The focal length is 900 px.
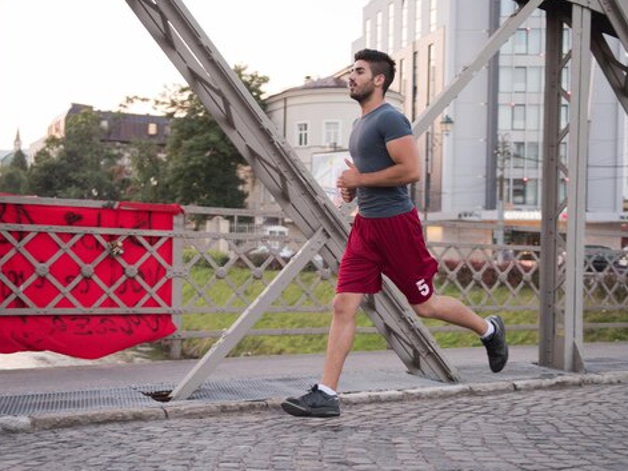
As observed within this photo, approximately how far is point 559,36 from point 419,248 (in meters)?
3.42

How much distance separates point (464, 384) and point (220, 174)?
4925cm

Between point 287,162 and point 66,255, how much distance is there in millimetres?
2861

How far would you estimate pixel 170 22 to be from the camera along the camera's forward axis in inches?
234

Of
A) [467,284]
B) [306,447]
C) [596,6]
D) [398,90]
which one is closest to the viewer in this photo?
[306,447]

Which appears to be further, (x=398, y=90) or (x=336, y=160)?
(x=398, y=90)

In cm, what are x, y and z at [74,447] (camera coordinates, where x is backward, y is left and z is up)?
(-466, 124, -110)

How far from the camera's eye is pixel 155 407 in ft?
18.3

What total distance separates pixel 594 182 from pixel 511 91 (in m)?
8.79

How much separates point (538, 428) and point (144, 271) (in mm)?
4530

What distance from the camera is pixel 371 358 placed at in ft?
30.6

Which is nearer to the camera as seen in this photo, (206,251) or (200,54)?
(200,54)

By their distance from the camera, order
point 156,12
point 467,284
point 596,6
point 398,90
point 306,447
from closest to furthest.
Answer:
point 306,447 < point 156,12 < point 596,6 < point 467,284 < point 398,90

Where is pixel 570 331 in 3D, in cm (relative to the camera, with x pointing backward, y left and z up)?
(-796, -226, -85)

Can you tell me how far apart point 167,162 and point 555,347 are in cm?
5183

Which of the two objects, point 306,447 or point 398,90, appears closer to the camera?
point 306,447

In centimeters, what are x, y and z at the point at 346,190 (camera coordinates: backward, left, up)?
(-603, -21, 30)

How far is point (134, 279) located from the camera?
8566mm

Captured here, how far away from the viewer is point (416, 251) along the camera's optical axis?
5887 millimetres

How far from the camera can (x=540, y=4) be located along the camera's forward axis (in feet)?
26.1

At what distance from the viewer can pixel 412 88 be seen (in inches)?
2558

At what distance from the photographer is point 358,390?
257 inches

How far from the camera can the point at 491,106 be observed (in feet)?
207
